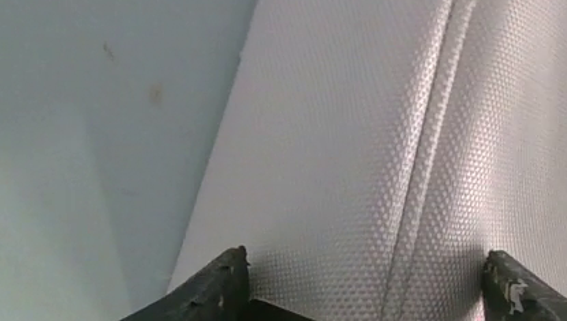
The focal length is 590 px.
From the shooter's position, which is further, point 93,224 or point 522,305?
point 93,224

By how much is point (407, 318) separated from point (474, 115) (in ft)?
0.16

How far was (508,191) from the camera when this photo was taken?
0.14 meters

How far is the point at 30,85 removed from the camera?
0.557 feet

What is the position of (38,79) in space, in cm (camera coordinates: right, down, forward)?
(-6.4, -2.1, 17.1)

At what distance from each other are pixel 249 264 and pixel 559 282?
0.09m

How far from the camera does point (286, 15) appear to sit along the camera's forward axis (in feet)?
0.54

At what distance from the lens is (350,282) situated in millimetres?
122

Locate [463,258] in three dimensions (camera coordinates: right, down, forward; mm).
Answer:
(41, 23, 129)

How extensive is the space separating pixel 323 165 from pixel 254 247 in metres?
0.03

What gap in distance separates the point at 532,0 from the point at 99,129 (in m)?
0.13

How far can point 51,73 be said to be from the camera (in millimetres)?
173

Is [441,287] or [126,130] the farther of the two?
[126,130]

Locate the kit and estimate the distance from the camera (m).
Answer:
(558, 68), 0.157 m

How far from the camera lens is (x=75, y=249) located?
0.17 metres

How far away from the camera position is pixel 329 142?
0.14 m

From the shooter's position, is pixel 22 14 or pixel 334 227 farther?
pixel 22 14

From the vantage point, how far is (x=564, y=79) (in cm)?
16.1
